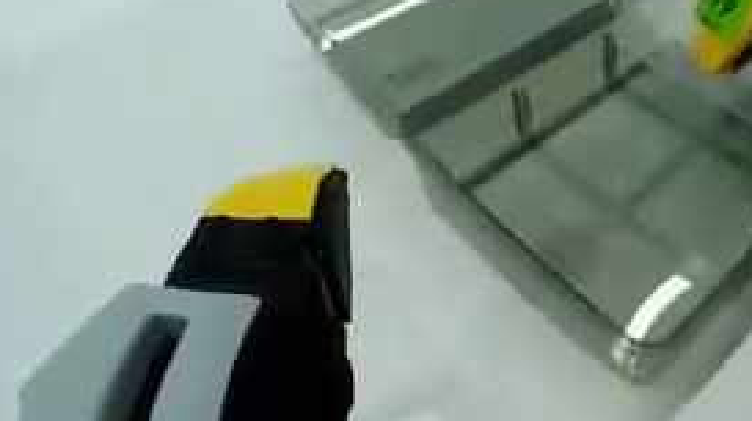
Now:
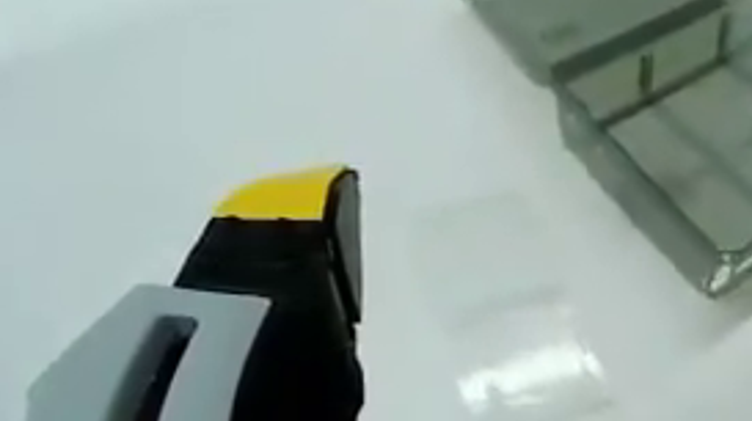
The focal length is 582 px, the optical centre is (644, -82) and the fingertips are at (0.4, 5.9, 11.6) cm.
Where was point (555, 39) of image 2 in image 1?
[408, 80]
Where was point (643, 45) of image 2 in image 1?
[513, 78]
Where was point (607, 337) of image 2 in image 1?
out of view
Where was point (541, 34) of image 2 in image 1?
[392, 75]
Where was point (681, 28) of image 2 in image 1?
[558, 54]
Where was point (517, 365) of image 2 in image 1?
out of view
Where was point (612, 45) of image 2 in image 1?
[478, 80]
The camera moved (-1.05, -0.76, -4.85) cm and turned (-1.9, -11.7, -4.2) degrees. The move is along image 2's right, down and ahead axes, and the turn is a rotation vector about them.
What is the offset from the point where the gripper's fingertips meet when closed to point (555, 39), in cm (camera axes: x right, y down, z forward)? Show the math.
Same point in image 1: (408, 80)
Lens distortion: too large to triangulate
Estimated depth: about 28.4 cm
Right of the camera: about -4.5 cm
Down from the camera: about 6.1 cm
Offset = (right, down, depth) - fingertips = (-4.5, 6.1, 28.4) - (0.4, 5.9, 11.6) = (-4.9, 0.2, 16.8) cm
Is that point where the fingertips would close? no
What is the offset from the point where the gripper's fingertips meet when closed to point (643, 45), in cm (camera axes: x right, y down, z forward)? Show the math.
Same point in image 1: (513, 78)
Lens distortion: too large to triangulate
Estimated depth: about 27.6 cm
Right of the camera = (x - centre x) * depth / focal length = (643 - 644) * 27.6 / 582 = 0.0 cm
Down from the camera = (y - centre y) * depth / focal length = (45 - (-82)) * 27.6 / 582 = 6.0 cm
Offset = (right, down, depth) - fingertips = (0.0, 6.0, 27.6) - (0.4, 5.9, 11.6) = (-0.4, 0.1, 16.0) cm
Is that point where the fingertips would close? no
